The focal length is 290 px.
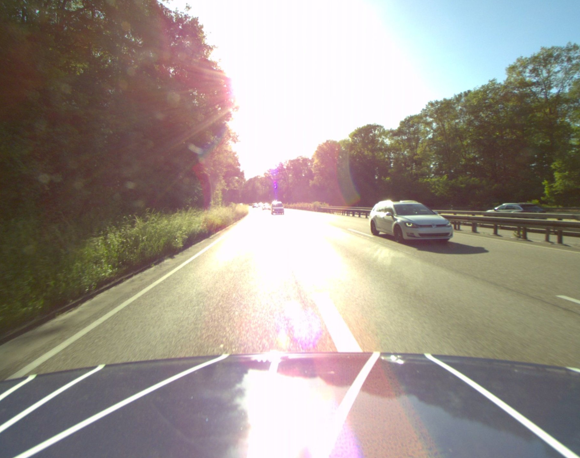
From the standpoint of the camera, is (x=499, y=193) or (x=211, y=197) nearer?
(x=211, y=197)

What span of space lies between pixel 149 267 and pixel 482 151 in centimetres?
7208

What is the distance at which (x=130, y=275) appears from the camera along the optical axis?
679 cm

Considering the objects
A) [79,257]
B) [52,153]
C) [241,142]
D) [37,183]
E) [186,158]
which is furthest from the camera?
[241,142]

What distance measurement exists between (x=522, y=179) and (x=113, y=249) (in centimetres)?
6678

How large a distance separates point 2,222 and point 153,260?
376cm

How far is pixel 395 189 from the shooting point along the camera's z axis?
68947 millimetres

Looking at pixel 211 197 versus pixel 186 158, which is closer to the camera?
pixel 186 158

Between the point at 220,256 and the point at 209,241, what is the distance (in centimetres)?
407

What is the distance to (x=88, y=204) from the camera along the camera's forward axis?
10334 mm

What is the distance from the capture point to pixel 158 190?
1709 cm

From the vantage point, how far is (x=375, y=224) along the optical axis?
1292cm

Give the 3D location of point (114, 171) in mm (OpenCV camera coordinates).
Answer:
(-7544, -2488, 12073)

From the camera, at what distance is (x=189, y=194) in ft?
77.0

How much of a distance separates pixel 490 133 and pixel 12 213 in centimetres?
7612

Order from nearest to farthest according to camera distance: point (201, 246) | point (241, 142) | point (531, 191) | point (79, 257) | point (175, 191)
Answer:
point (79, 257) → point (201, 246) → point (175, 191) → point (241, 142) → point (531, 191)

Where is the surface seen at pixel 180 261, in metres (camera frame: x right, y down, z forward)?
(-3.35, 0.97, 8.84)

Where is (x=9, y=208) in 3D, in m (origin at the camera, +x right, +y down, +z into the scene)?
(-7.35, -0.55, 7.31)

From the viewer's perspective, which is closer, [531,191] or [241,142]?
[241,142]

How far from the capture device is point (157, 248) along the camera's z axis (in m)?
8.53

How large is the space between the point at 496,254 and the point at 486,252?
0.92 ft

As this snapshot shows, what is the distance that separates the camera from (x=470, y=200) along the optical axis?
54219 millimetres

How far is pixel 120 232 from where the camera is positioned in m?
8.53
